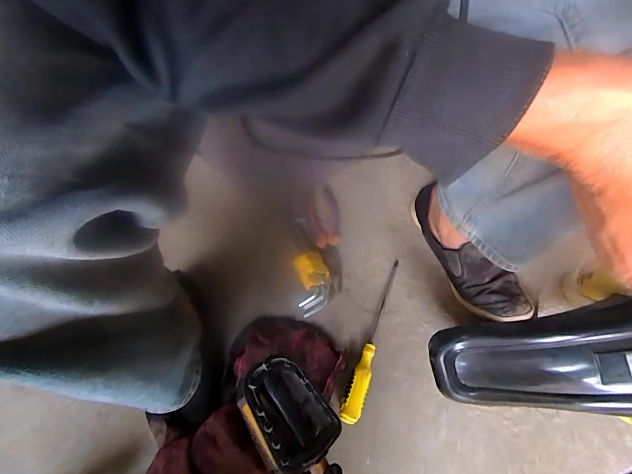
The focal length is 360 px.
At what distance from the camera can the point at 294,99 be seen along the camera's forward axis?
0.171m

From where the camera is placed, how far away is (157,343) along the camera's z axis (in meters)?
0.313

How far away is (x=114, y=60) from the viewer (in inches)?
7.06

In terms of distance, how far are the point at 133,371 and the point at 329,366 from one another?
29.9 cm

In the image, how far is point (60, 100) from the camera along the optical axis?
14.0 centimetres

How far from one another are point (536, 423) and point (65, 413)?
642mm

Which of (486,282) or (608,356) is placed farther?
(486,282)

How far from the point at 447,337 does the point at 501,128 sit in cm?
18.0

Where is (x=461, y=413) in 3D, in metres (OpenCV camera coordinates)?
(0.202, 0.245, 0.496)

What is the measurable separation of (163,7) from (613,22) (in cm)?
26.1

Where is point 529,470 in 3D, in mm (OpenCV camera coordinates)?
(275, 302, 460)

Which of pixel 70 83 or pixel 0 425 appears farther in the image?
pixel 0 425

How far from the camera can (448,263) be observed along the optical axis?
1.818 ft

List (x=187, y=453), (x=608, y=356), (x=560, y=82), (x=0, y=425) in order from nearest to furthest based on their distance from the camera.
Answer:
(x=560, y=82) < (x=608, y=356) < (x=187, y=453) < (x=0, y=425)

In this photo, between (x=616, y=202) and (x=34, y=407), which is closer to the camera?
(x=616, y=202)

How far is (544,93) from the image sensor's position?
13.4 cm

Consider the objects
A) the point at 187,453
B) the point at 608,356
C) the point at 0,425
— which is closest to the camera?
the point at 608,356

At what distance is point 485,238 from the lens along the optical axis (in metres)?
0.474

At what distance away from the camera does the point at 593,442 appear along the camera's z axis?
47.7cm

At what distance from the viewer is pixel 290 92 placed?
0.169 m

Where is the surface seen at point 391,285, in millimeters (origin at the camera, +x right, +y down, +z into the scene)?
(122, 78, 576)

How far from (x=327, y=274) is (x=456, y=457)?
0.300 m
